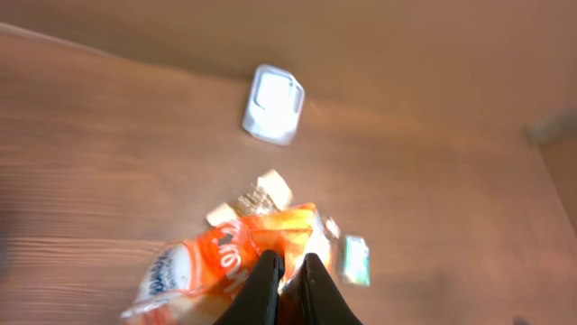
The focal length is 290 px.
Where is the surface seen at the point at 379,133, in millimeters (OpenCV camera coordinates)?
(232, -79, 764)

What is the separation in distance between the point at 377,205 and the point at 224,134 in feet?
1.232

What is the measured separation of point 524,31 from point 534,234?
0.555 meters

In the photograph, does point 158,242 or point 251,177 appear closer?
point 158,242

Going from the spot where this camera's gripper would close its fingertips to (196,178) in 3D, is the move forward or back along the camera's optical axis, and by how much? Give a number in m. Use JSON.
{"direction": "forward", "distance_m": 0.468}

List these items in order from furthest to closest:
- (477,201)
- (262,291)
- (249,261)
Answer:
(477,201)
(249,261)
(262,291)

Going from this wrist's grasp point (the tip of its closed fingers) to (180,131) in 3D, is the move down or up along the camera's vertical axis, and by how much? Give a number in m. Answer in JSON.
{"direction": "up", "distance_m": 0.098}

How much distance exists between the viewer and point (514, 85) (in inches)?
28.57

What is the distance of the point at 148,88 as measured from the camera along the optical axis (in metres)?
0.606

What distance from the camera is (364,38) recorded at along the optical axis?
59.3 centimetres

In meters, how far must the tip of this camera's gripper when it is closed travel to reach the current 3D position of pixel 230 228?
0.026

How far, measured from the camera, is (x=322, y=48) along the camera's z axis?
0.619 metres

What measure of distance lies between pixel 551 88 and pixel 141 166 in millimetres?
983

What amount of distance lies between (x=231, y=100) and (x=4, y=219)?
436mm

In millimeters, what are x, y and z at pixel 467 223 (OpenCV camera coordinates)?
(452, 153, 740)

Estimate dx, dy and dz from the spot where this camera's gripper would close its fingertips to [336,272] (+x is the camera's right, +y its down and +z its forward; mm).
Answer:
(93, 181, 482)

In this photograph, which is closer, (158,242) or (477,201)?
(158,242)

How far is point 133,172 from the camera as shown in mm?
530

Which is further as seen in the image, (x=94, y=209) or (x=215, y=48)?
(x=215, y=48)

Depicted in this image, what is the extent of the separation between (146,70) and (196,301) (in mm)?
641

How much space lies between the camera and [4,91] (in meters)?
0.515

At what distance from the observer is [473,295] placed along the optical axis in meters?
0.659

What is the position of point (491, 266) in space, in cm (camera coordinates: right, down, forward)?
(49.4, 25.3, 71.0)

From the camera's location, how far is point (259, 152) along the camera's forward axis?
2.063 ft

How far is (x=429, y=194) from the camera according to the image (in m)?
0.737

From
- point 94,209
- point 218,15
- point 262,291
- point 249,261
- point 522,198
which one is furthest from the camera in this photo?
point 522,198

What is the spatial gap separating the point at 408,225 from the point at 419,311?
7.06 inches
